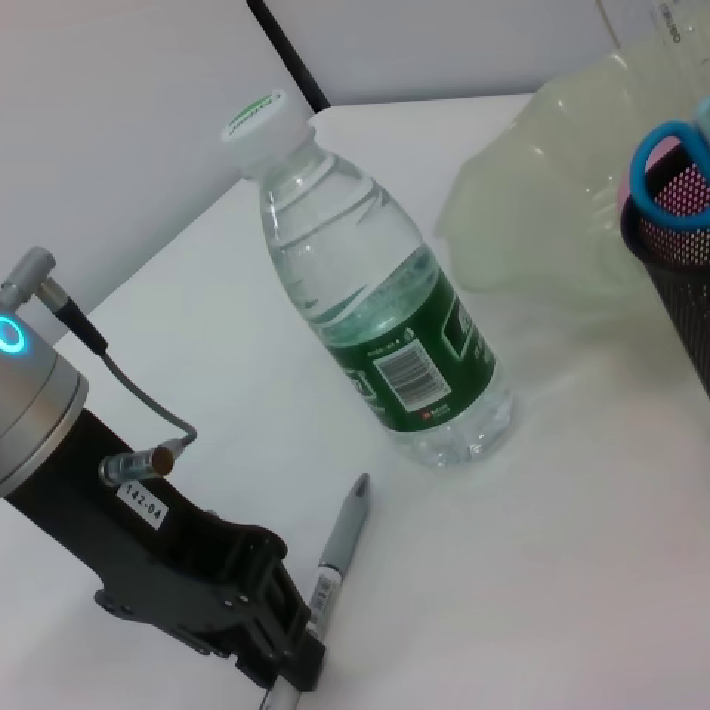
If the robot picked up the grey pen at [323, 602], it would carry it to the pen holder at [690, 296] by moving it to the right in the frame.
Horizontally in the image, the pen holder at [690, 296] is, relative to the bottle at [361, 277], to the right.
Considering only the image's vertical axis, the way the bottle at [361, 277] lies from the grey pen at [323, 602] is up.
The grey pen at [323, 602] is the target; the vertical direction the pen holder at [690, 296] needs to travel in the image is down.
